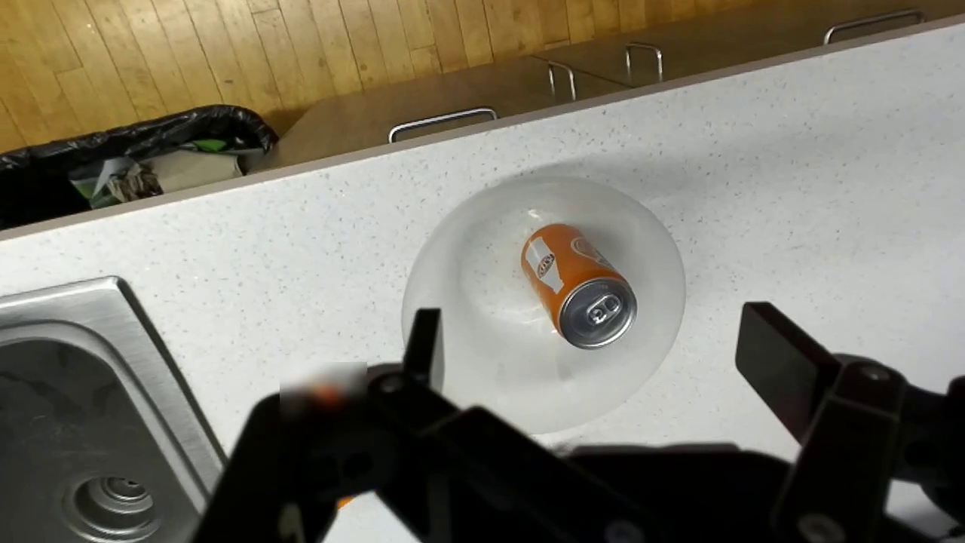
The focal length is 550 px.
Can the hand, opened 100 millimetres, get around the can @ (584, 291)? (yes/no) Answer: Yes.
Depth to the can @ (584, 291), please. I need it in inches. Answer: 13.9
